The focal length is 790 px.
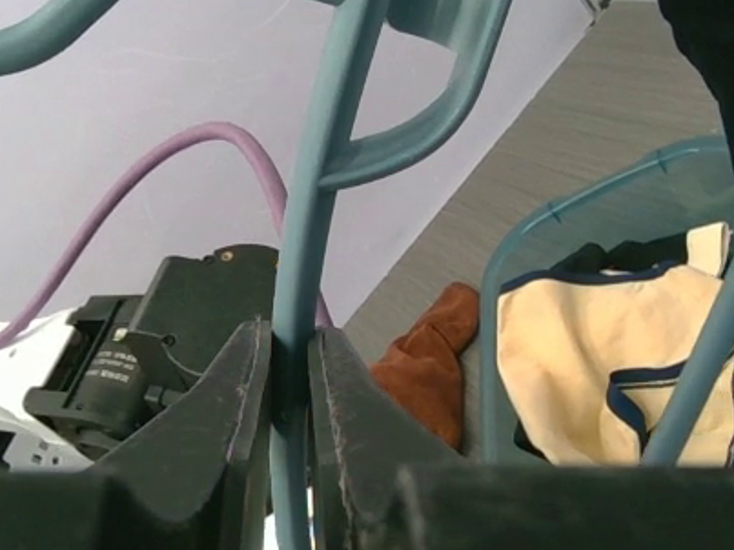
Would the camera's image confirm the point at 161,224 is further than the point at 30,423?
Yes

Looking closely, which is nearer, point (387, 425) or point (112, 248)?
point (387, 425)

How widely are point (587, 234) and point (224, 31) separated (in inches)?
17.46

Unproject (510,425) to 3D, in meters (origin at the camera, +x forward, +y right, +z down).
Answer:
(0.617, 0.108, 0.114)

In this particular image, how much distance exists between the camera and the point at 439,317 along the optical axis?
0.824m

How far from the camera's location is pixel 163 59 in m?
0.831

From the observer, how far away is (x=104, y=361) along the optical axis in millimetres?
348

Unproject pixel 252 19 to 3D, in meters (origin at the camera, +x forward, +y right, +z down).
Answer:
(0.860, -0.129, -0.286)

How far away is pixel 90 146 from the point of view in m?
0.826

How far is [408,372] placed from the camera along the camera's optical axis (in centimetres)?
75.4

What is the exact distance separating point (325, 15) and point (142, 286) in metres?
0.379

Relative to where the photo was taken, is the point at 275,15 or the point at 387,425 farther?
the point at 275,15

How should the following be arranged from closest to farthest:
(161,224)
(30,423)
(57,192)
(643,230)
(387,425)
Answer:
(387,425) < (30,423) < (643,230) < (57,192) < (161,224)

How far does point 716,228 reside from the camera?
2.168 ft

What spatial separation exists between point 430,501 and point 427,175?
1.003 metres

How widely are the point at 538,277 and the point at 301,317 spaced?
490 mm

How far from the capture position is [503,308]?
0.614 meters

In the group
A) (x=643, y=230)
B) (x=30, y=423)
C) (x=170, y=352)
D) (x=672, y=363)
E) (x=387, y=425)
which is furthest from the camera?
(x=643, y=230)

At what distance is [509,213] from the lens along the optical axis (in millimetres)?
887

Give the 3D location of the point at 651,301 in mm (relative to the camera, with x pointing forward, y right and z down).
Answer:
(566, 196, 18)

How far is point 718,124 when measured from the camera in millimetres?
755

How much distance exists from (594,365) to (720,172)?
0.638 feet

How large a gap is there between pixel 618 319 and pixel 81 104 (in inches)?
22.60
